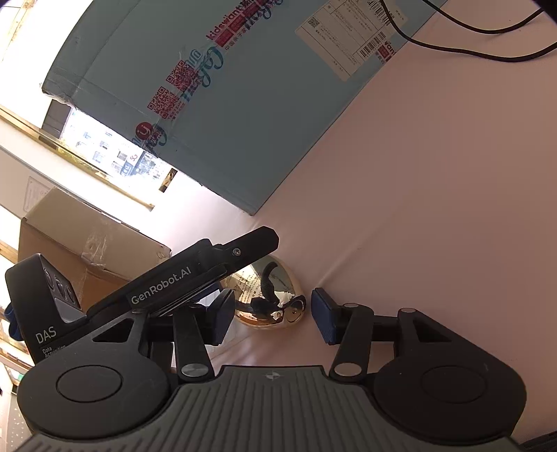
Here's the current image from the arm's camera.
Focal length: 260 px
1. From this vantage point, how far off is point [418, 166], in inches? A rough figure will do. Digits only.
6
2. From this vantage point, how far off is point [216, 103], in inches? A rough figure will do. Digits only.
8
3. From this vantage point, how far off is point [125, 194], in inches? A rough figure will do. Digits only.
72
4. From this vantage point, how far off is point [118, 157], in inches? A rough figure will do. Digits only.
119
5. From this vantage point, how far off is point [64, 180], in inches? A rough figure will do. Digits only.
55
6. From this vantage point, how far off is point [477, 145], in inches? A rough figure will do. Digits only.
5
